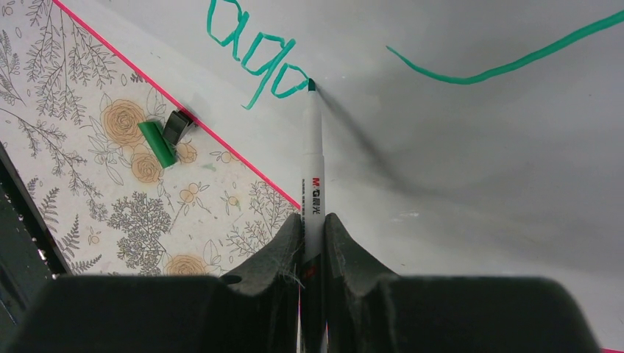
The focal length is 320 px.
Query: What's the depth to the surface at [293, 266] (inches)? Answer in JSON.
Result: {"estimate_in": 3.6}
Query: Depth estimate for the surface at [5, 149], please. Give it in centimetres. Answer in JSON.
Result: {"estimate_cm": 28.0}
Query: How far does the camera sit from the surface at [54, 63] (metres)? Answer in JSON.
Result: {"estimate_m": 0.262}
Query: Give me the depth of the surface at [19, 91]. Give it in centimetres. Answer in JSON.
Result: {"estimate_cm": 26.8}
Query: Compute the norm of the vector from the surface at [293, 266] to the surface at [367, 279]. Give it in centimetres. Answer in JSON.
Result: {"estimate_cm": 2.5}
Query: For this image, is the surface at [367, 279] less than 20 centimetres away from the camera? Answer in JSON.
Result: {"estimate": true}
